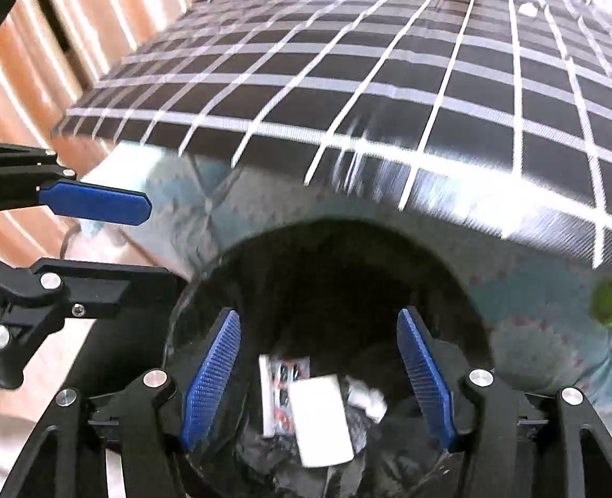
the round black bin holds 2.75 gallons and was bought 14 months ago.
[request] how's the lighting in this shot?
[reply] bright up top, dark in the middle
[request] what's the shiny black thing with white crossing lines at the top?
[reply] it looks like a glossy checked cover or tablecloth hanging over an edge.
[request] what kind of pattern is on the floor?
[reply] a faded floral-looking pattern
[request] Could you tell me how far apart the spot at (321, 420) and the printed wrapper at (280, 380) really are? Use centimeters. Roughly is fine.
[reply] A straight line from the spot at (321, 420) to the printed wrapper at (280, 380) would be 6 centimetres long.
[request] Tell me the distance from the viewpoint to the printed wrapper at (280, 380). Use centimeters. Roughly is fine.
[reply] The distance between the lens and the printed wrapper at (280, 380) is 31 centimetres.
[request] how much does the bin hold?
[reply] 2.75 gallons
